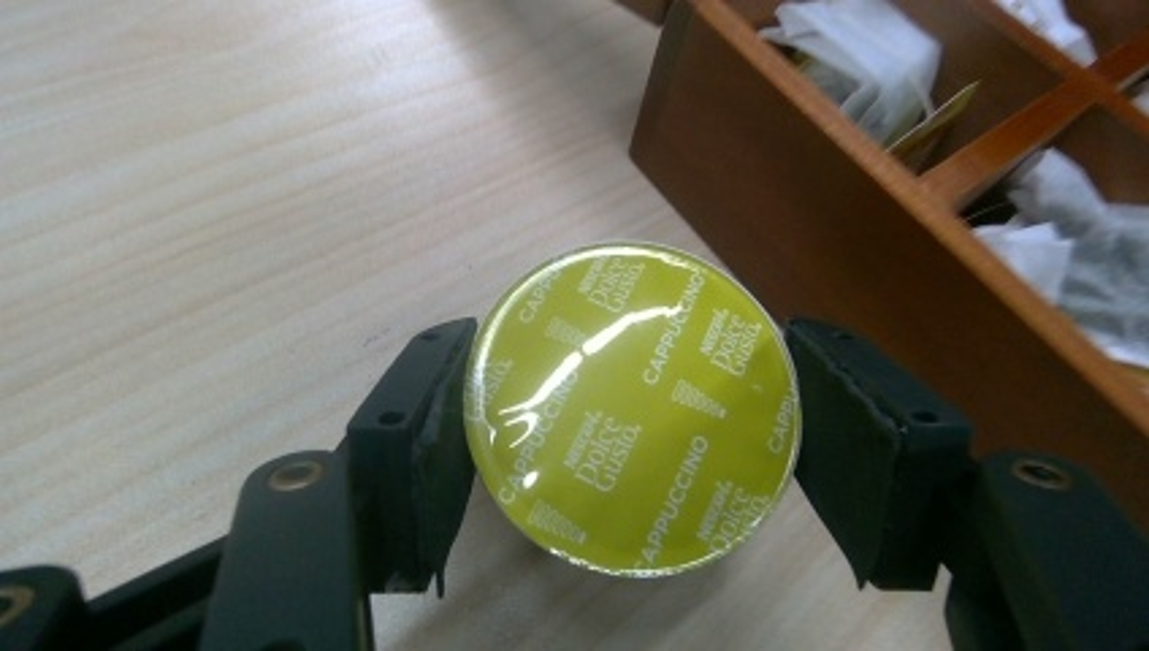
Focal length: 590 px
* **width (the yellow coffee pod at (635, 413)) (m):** 0.047
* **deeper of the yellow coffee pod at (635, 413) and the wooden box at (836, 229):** wooden box
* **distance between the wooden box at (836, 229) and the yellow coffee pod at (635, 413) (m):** 0.066
